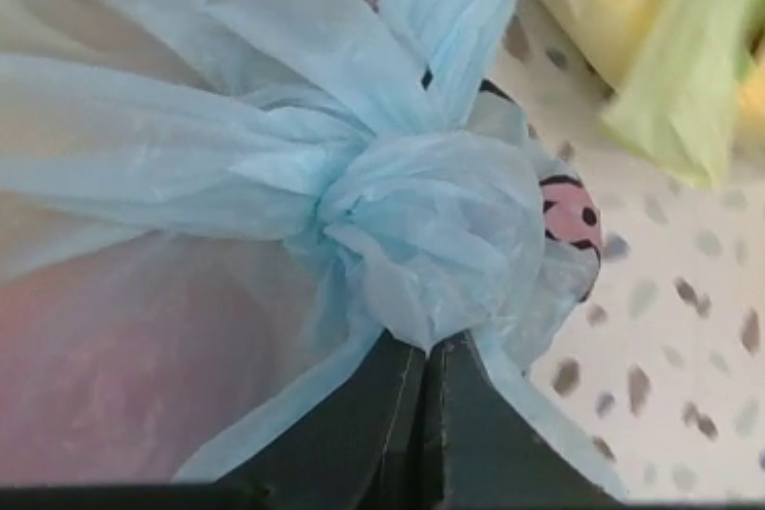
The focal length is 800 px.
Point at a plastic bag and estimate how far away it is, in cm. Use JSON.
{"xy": [130, 194], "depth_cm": 16.1}
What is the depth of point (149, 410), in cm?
17.2
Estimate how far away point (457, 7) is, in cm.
17.1
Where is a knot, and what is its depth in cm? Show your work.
Location: (432, 229)
Opposite edges: (374, 142), (501, 307)
Size in pixels = √((501 - 374)² + (307 - 142)²) = 208 px
True size ≈ 3.9 cm
Distance = focal length · true size / size in pixels = 800 · 3.9 / 208 = 15.0 cm
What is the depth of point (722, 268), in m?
0.392
